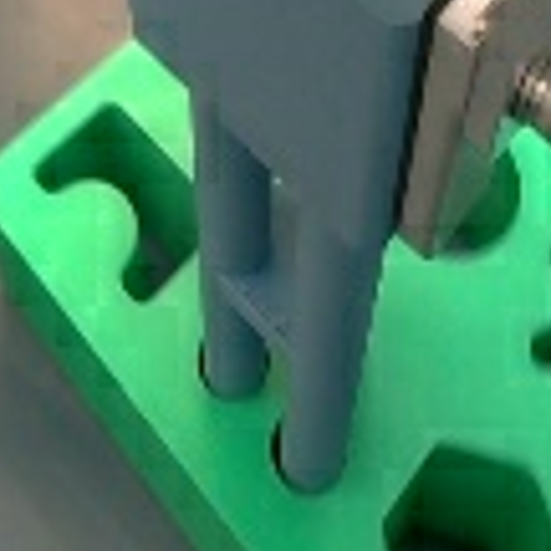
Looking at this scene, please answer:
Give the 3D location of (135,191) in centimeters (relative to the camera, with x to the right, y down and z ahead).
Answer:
(-5.5, -2.5, 31.1)

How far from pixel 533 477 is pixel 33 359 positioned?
18.1cm

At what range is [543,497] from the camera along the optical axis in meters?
0.233

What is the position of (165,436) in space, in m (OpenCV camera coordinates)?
(-0.032, 0.035, 0.236)

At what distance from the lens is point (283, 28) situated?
4.88 inches

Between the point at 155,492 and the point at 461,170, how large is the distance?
7.11 inches

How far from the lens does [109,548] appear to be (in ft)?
0.893

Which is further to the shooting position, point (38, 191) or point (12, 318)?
point (12, 318)

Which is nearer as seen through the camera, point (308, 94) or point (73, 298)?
point (308, 94)

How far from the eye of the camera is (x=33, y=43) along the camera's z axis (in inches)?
14.72

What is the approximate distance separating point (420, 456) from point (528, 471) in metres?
0.031

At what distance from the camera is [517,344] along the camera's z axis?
0.253 metres

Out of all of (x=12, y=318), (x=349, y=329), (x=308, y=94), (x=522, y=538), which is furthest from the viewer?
(x=12, y=318)

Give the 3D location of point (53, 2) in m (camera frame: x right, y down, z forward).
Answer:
(-0.110, -0.102, 0.386)

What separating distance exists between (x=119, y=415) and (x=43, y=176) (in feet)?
0.235

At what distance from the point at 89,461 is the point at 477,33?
0.702ft

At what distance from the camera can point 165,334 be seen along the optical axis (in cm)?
25.1

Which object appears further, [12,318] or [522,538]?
[12,318]

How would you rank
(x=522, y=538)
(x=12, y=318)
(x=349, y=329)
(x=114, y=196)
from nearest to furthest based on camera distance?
(x=349, y=329) < (x=522, y=538) < (x=114, y=196) < (x=12, y=318)

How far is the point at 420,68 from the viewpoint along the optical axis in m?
0.116

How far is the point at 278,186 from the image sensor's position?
8.19 inches

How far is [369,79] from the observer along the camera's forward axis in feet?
0.380

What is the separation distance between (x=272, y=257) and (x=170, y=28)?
2.59 inches
